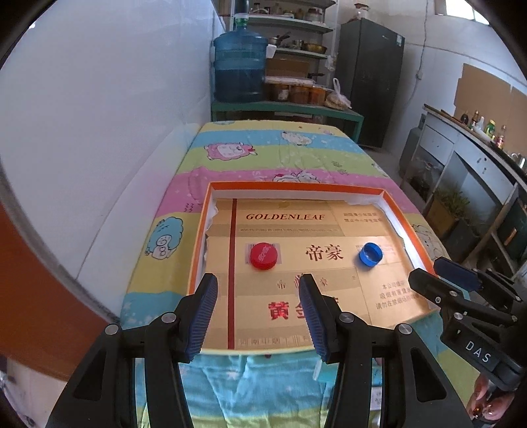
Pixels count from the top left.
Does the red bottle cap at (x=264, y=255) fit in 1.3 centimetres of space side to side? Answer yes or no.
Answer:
no
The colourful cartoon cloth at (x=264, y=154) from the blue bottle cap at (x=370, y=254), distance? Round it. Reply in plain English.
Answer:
The Euclidean distance from the colourful cartoon cloth at (x=264, y=154) to the blue bottle cap at (x=370, y=254) measures 32 centimetres.
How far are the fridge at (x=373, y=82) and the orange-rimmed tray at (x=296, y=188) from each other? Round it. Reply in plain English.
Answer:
The vector from the fridge at (x=373, y=82) to the orange-rimmed tray at (x=296, y=188) has a length of 206 centimetres.
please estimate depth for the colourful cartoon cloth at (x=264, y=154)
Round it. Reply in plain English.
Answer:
Along the camera's viewing axis, the colourful cartoon cloth at (x=264, y=154) is 44 centimetres out.
